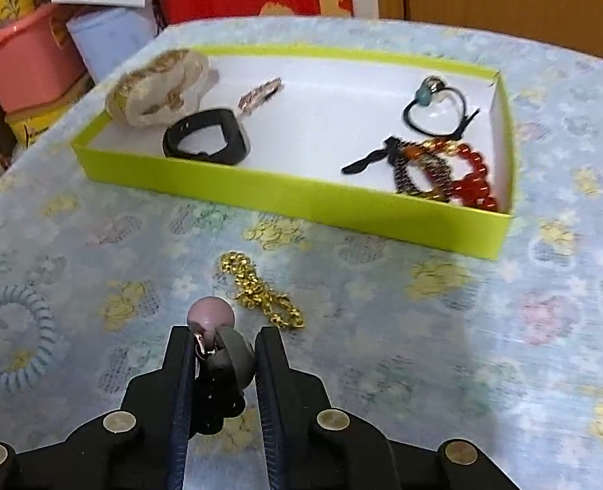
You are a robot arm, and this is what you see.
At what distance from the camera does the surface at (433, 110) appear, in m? 0.29
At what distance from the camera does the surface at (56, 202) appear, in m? 0.27
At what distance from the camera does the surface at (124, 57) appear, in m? 0.73
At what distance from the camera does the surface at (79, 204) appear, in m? 0.26
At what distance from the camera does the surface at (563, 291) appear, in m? 0.19
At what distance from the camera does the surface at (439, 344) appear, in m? 0.18
